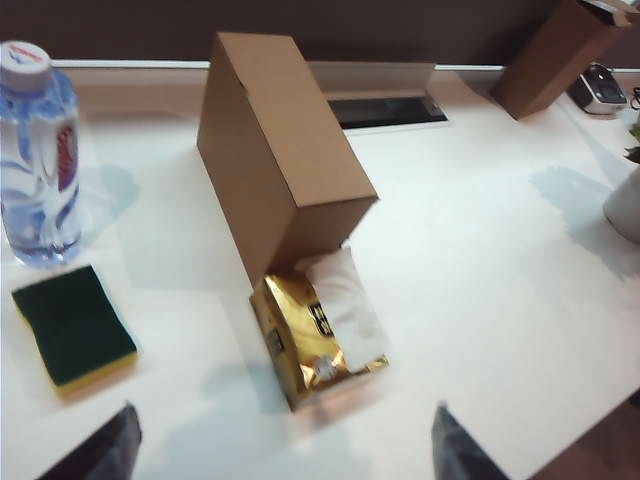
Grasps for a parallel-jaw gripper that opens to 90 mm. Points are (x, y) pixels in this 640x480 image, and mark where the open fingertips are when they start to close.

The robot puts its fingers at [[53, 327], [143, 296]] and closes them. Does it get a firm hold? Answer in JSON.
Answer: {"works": false, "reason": "finger_hits_object"}

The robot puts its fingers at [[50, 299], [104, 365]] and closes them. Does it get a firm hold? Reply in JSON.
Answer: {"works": false, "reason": "too_narrow"}

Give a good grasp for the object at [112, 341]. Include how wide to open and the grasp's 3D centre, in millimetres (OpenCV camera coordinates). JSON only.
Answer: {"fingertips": [[23, 353], [124, 311]], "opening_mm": 89, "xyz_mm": [-237, 85, 429]}

